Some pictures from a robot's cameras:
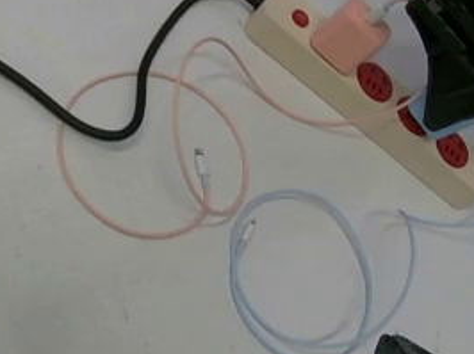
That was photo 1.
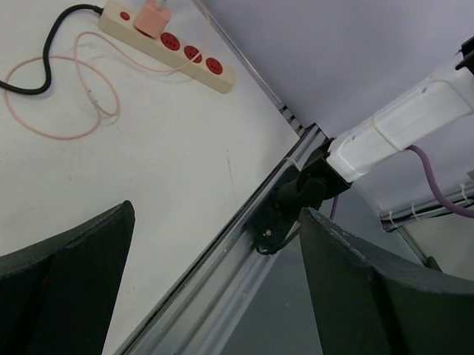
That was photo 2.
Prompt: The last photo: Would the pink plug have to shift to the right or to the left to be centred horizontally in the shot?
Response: right

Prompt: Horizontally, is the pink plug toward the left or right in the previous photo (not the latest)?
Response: right

